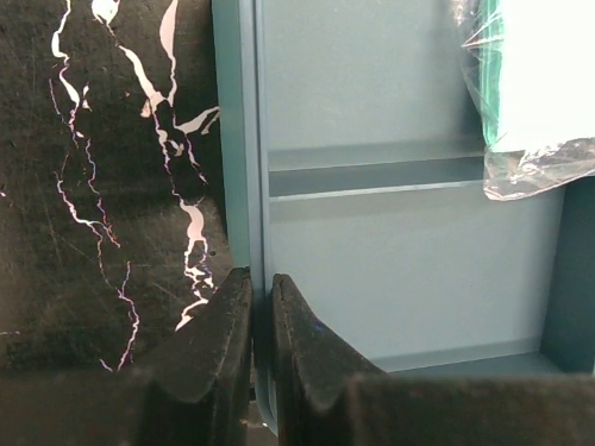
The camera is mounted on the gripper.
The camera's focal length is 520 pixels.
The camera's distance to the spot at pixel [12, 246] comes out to 23.5 centimeters.
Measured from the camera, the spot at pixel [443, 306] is 17.9 centimeters away.
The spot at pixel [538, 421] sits 3.2 centimeters from the camera.
